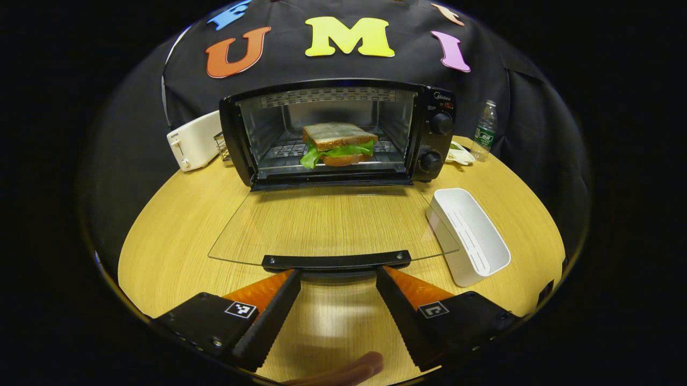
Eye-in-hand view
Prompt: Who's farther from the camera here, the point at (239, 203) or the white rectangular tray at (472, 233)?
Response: the point at (239, 203)

